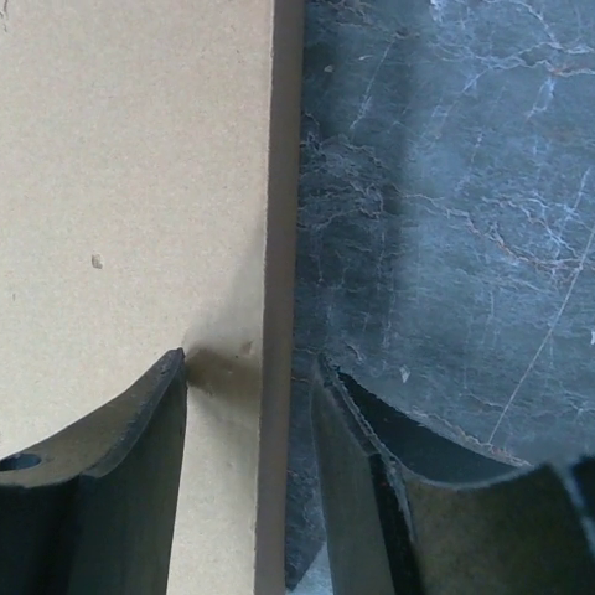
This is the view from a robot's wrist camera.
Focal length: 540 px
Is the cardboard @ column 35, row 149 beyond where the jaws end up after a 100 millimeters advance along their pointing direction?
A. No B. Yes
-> A
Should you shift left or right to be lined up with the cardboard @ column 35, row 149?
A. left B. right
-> A
